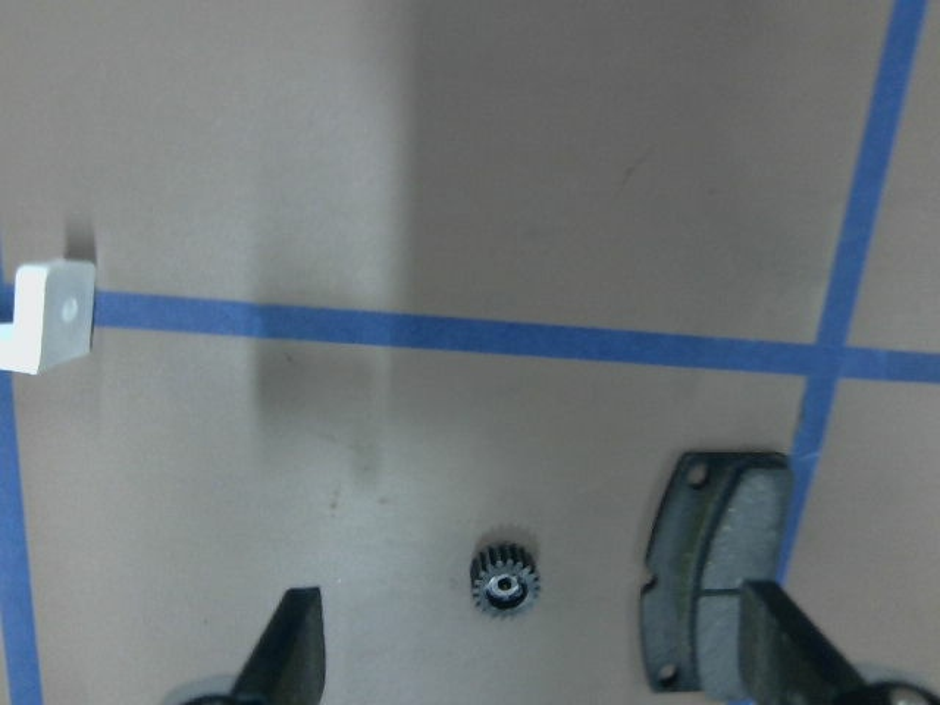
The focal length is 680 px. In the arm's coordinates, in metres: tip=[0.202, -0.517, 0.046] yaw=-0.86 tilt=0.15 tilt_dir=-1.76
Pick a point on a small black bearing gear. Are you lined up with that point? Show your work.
Small black bearing gear: at (504, 576)
Where the gripper would land: (497, 498)
Gap right in the image ≈ 0.001 m
Gap up in the image ≈ -0.023 m
Image right, in the arm's axes = (cos(yaw), sin(yaw)) = (cos(-0.86), sin(-0.86)) = (0.652, -0.758)
Image up, in the arm's axes = (-sin(yaw), cos(yaw)) = (0.758, 0.652)
Move = gap right · image right + gap up · image up = 0.001 · (0.652, -0.758) + (-0.023) · (0.758, 0.652) = (-0.017, -0.016) m
Target = tip + move = (0.202, -0.517) + (-0.017, -0.016) = (0.185, -0.533) m
Length of the move = √((-0.017)² + (-0.016)²) = 0.023 m
Lined up (within 0.02 m)? 0.023 ≥ 0.02, so no
